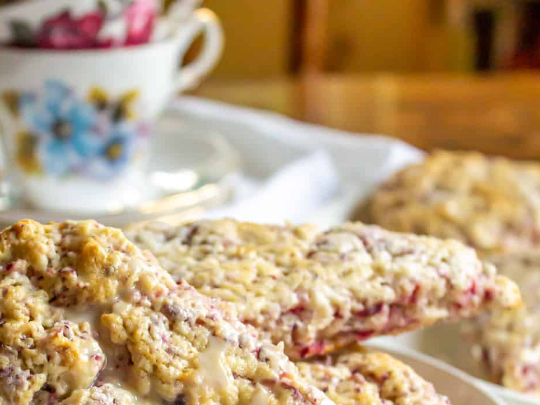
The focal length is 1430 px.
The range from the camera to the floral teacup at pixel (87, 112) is 566 millimetres.
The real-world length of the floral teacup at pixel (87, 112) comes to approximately 95 millimetres.
